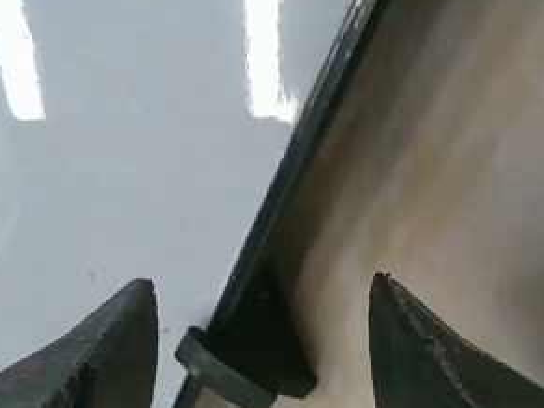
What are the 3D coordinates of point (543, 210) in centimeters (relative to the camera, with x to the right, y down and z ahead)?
(5.2, 0.1, 13.9)

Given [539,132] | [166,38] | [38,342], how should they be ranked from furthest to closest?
[38,342]
[166,38]
[539,132]

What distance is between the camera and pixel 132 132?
19.1 cm

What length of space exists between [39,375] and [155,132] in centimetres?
10.0

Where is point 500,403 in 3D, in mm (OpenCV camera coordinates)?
(27, 24, 86)

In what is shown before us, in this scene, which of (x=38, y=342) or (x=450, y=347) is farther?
(x=38, y=342)

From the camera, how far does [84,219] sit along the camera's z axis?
21.7 cm

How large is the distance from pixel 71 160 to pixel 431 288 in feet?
0.350

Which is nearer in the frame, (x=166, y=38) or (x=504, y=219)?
(x=504, y=219)

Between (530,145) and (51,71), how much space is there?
0.407 ft

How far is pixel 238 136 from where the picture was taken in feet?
0.565

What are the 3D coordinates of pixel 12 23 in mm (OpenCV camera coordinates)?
(-70, -49, 195)

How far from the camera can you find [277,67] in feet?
0.517

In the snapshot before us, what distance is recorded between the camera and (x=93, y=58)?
0.184m

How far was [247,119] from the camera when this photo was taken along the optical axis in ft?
0.552

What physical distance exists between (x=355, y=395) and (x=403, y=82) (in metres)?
0.083

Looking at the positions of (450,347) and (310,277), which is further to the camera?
(310,277)

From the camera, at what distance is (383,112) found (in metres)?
0.182

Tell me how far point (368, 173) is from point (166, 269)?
0.063 meters

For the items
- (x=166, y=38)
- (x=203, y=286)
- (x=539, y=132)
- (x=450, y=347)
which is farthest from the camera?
(x=203, y=286)

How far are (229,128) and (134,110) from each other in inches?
1.12

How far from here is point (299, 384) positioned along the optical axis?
0.682ft

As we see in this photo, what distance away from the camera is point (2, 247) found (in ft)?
0.802
